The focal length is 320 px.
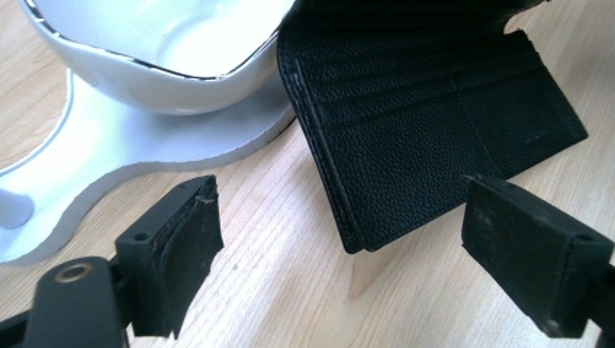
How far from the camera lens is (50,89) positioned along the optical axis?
223 mm

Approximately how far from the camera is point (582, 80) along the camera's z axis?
0.741 ft

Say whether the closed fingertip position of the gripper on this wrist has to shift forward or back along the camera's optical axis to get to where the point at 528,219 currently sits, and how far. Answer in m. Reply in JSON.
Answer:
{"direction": "back", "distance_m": 0.041}

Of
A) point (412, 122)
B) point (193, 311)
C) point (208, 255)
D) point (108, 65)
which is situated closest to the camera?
point (208, 255)

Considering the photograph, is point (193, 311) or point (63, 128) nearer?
point (193, 311)

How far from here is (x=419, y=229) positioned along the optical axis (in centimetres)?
19.1

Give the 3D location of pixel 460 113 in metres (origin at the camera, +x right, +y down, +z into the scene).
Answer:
(0.082, -0.032, 0.168)

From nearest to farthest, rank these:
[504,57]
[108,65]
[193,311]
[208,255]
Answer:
[208,255], [108,65], [193,311], [504,57]

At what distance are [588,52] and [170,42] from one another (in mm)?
305

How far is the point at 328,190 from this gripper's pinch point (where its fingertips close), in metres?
0.015

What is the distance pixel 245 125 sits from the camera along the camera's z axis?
0.662ft

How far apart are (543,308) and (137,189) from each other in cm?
20.7

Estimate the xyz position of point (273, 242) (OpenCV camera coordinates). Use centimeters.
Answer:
(-2.0, 4.1, 18.7)

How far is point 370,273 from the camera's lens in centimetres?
18.2

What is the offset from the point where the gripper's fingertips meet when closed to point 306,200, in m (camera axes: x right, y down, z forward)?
(-0.010, 0.009, 0.083)

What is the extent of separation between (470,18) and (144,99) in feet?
0.606

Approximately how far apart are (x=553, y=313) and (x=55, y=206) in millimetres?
230

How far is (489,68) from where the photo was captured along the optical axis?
189 mm

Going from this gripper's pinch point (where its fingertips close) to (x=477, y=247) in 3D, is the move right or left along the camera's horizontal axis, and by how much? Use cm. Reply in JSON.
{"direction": "right", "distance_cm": 3.9}

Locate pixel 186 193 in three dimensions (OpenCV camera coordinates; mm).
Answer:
(-33, 5, 85)

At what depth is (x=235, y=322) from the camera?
0.564 feet

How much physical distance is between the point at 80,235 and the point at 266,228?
0.112 meters

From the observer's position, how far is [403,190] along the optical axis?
0.138 m

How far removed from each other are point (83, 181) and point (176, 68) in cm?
9.2

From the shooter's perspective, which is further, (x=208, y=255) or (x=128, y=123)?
(x=128, y=123)

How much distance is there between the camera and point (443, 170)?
0.151m
